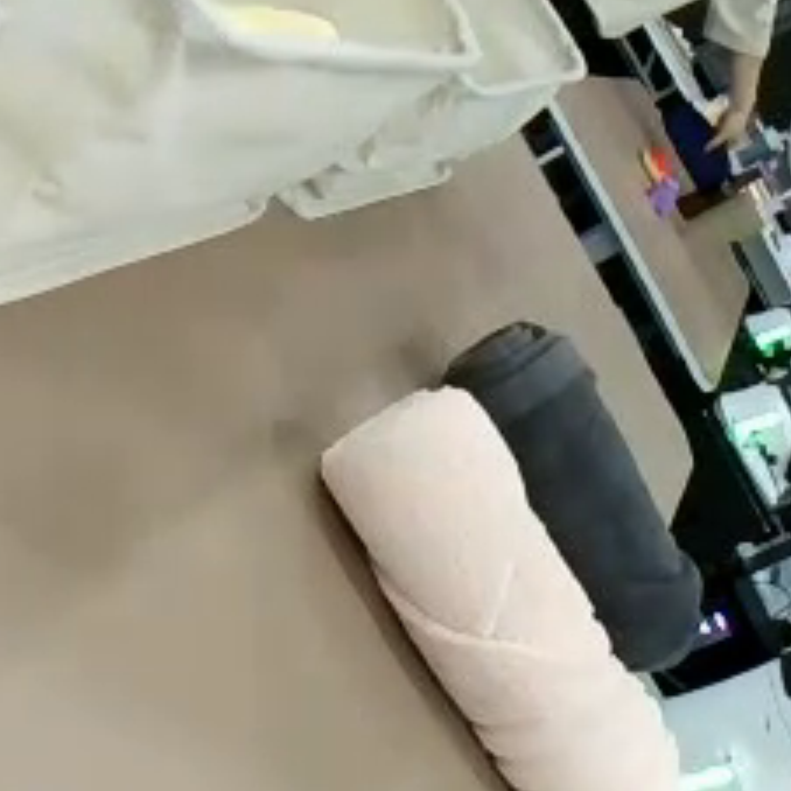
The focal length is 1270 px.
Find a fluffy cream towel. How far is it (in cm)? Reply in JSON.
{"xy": [477, 579], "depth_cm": 51.7}
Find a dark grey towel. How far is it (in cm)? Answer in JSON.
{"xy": [523, 369], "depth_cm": 65.7}
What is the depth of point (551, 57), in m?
0.794
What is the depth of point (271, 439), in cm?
50.8
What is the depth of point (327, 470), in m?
0.523
